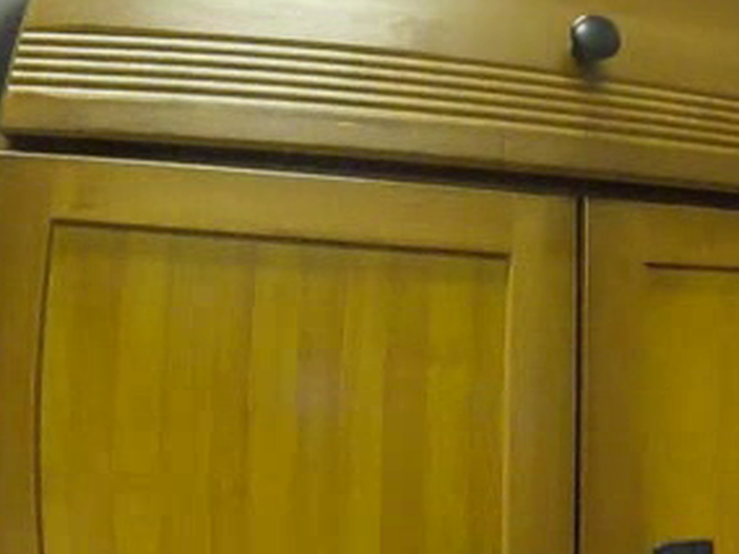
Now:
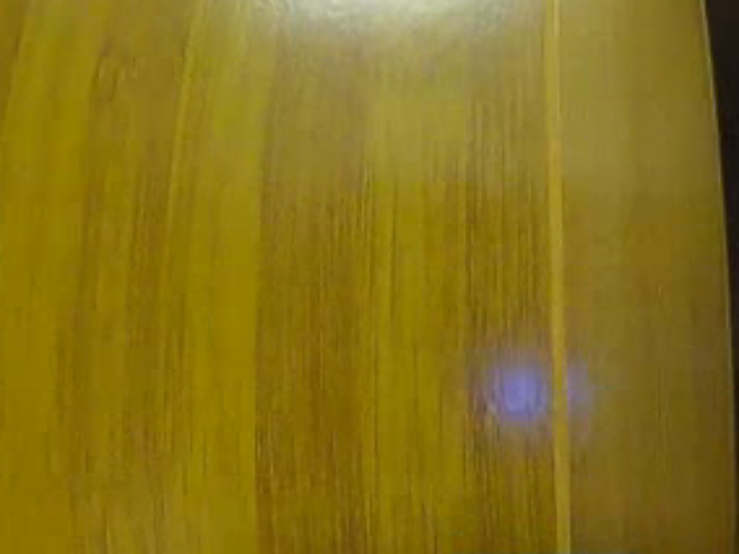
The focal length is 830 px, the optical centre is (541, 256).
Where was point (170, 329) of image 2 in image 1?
[339, 472]
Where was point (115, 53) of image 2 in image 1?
[302, 342]
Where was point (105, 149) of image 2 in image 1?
[303, 391]
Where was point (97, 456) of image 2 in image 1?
[303, 526]
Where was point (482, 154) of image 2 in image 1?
[472, 401]
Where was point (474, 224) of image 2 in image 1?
[468, 431]
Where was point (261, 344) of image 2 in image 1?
[379, 479]
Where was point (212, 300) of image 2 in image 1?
[357, 460]
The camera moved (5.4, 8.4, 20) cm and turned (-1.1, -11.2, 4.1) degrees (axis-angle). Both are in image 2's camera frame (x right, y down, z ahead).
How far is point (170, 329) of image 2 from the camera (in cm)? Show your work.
Match in image 1: (339, 472)
Lens distortion: too large to triangulate
Depth by eye ≈ 13.6 cm
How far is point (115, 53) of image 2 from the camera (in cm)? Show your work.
Match in image 1: (302, 342)
Lens distortion: too large to triangulate
Depth by eye ≈ 14.3 cm
